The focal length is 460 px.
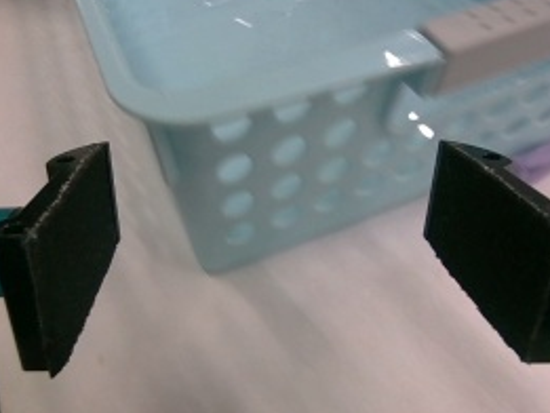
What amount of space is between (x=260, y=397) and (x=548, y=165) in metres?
0.154

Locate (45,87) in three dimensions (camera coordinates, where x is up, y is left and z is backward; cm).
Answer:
(5.9, 11.3, -21.4)

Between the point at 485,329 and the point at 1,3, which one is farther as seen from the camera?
the point at 1,3

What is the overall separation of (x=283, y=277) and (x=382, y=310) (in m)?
0.033

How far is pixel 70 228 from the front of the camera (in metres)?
0.080

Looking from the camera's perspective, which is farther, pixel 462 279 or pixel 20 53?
pixel 20 53

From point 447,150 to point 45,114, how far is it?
0.581 ft

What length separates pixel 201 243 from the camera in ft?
0.459

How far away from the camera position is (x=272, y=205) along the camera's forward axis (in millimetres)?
125

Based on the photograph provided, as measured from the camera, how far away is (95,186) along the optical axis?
3.64 inches

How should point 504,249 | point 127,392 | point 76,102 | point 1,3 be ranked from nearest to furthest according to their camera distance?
point 504,249, point 127,392, point 76,102, point 1,3

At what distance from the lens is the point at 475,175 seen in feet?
0.306

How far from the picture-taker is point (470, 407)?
0.136m

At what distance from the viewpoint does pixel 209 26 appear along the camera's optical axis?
258mm

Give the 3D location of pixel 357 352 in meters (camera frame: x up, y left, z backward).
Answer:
(-0.044, -0.025, -0.142)

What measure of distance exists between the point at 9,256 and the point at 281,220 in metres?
0.083

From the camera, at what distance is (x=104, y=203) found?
0.317 ft

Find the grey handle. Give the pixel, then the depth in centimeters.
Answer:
(548, 7), 13.5 centimeters
